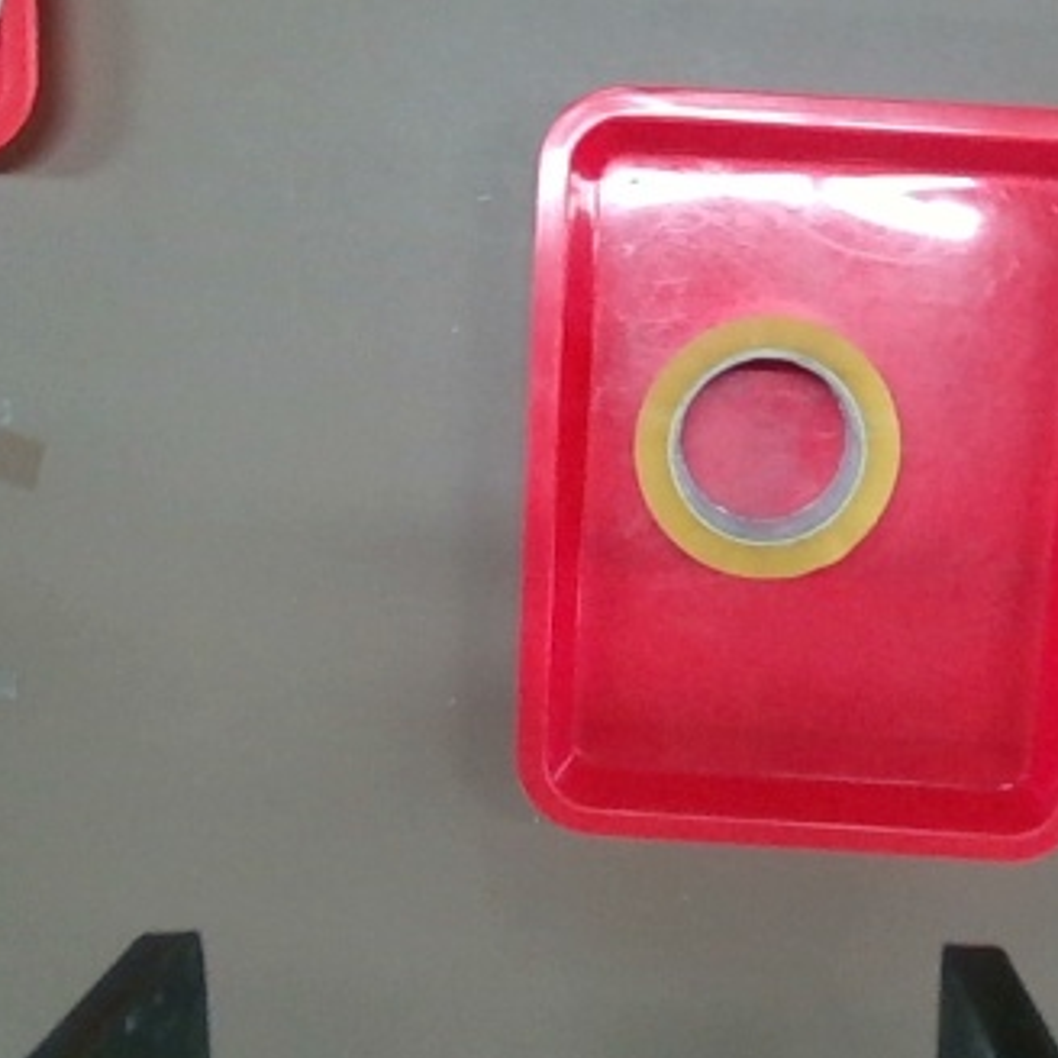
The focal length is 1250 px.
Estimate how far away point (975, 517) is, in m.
0.574
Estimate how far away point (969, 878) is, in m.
0.602
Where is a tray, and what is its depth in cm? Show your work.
Position in the image: (949, 675)
Opposite edges: (809, 845), (855, 101)
Span in pixels = √((855 − 809)² + (845 − 101)²) = 745 px
True span ≈ 32.8 cm
Distance from the camera = focal length × true span / span in pixels = 1250 × 32.8 / 745 = 55.0 cm
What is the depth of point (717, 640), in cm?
58.7
